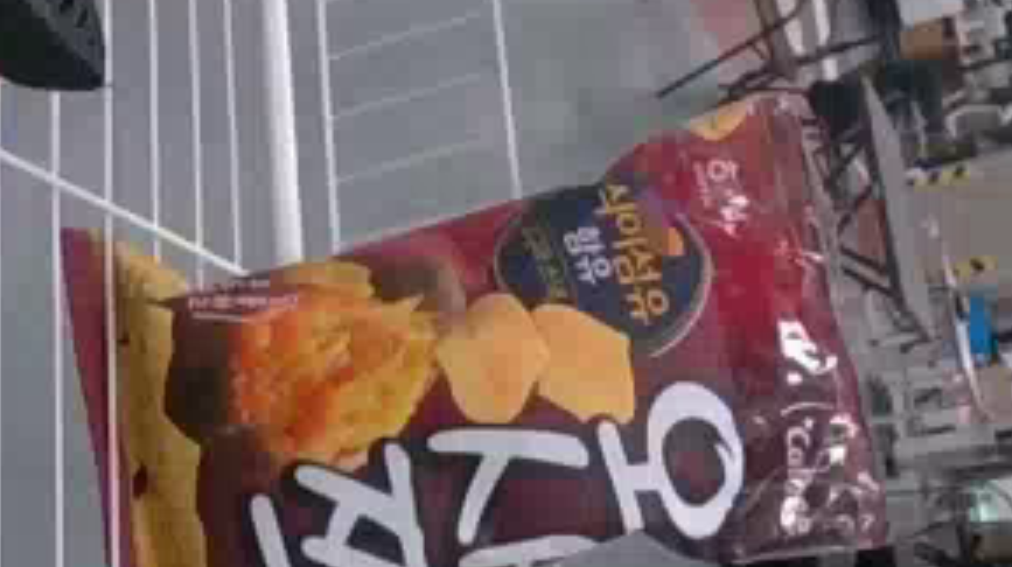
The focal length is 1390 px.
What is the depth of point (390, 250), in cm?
44.7
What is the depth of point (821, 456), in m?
0.442
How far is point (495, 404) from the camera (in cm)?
40.8
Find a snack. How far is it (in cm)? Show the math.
Position in the image: (460, 404)
Edge pixels: (104, 479), (840, 339)
Span in the image = √((840 − 104)² + (479 − 339)²) = 749 px
Real span ≈ 23.3 cm
Depth = focal length × real span ÷ span in the image = 1390 × 23.3 ÷ 749 = 43.2 cm
